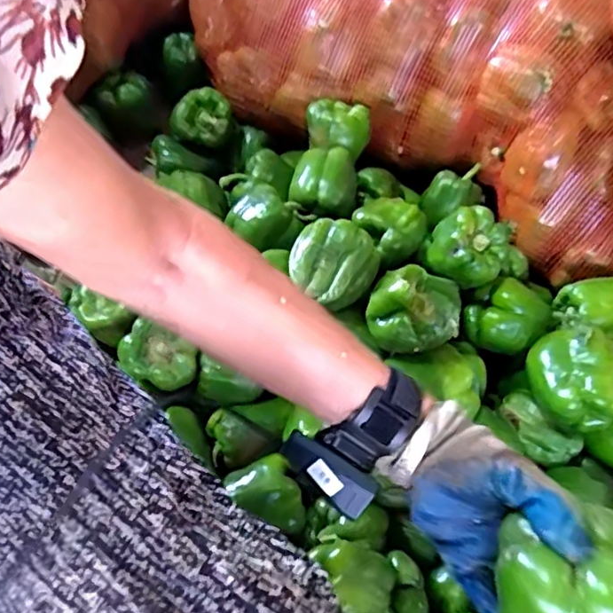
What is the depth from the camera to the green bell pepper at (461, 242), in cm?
67.4
